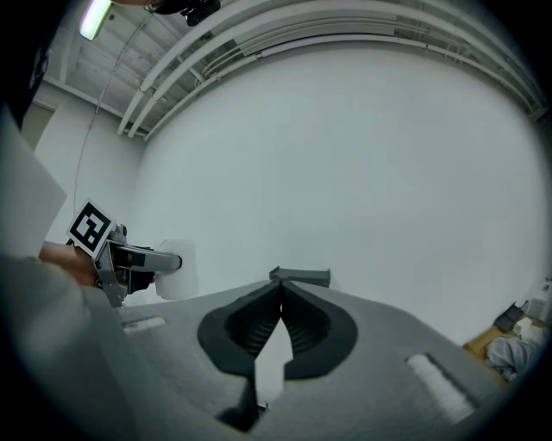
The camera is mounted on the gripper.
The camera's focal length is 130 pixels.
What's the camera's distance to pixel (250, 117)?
597 mm.
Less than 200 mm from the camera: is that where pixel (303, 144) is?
No.
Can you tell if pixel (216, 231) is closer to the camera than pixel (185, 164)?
Yes.
